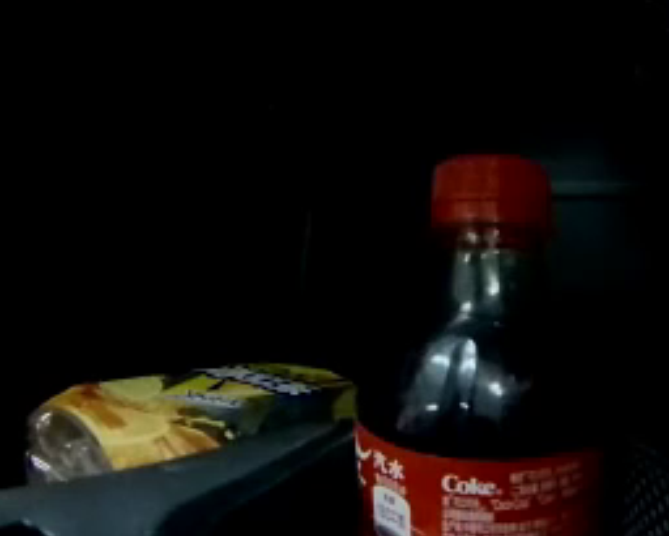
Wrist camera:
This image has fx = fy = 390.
What is the distance between the camera and the soda bottle at (482, 469)?
[1] 68 millimetres
[2] 33 millimetres
[1]
Estimate how far from the lens the surface at (484, 466) is.
[1] 33 millimetres
[2] 67 millimetres
[2]
Measure the straight-line distance from the soda bottle at (482, 469) to the surface at (479, 490). Answer in mm.
5 millimetres.
Tell me the distance between the surface at (367, 435) and the surface at (445, 390). Answer in mm.
21 millimetres.
How much is the distance from the surface at (484, 466) to the surface at (461, 367)?
[1] 38 millimetres
[2] 21 millimetres
[2]
